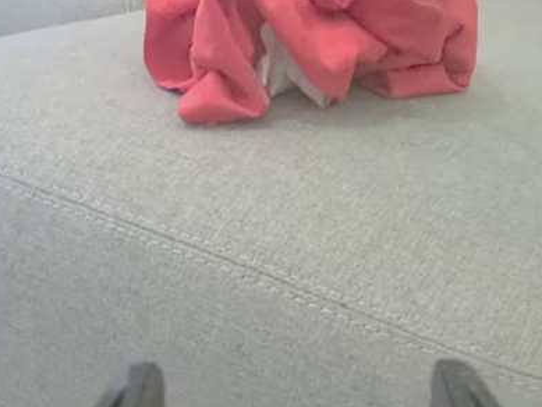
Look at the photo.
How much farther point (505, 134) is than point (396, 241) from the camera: 9.9 centimeters.
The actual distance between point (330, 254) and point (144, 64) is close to 21.7 centimeters.
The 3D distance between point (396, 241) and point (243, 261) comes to 7.1 centimeters.
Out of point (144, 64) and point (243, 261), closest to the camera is point (243, 261).
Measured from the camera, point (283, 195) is 34.0 centimeters away.
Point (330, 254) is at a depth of 31.2 centimeters.
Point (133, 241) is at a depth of 33.5 centimeters.
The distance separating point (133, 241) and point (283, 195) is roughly 7.6 centimeters.
